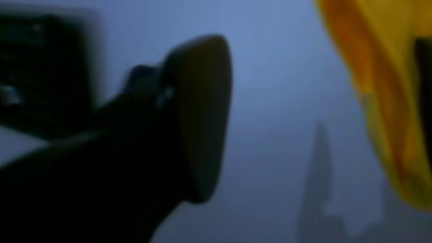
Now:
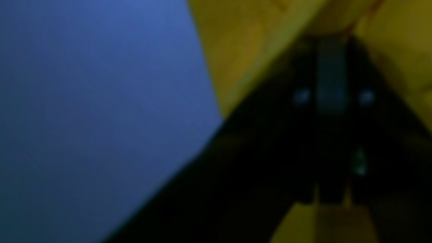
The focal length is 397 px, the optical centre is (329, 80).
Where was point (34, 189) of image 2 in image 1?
out of view
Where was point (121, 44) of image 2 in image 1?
[341, 159]
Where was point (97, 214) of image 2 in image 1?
out of view
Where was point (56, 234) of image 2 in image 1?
out of view
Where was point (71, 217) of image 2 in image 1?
out of view
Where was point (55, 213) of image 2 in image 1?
out of view
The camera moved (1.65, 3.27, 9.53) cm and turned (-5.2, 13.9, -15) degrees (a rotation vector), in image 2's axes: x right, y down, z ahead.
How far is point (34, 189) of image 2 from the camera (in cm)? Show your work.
Same point in image 1: out of view, so can't triangulate
Estimated depth ≈ 17.9 cm
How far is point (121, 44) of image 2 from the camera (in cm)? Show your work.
Same point in image 1: (341, 159)
Lens distortion: small
With the camera's turn undone = (341, 159) rotated by (5.2, -13.9, 15) degrees = (228, 112)
Disparity in x = 228 - 121 = 107 px
Pixels from centre = 228 - 329 = -101 px
Depth = (focal length · move right - pixels from centre · move ahead) / disparity = (397 · 1.65 - (-101) · 9.53) / 107 = (655.05 - (-962.53)) / 107 = 1617.58 / 107 = 15.1 cm
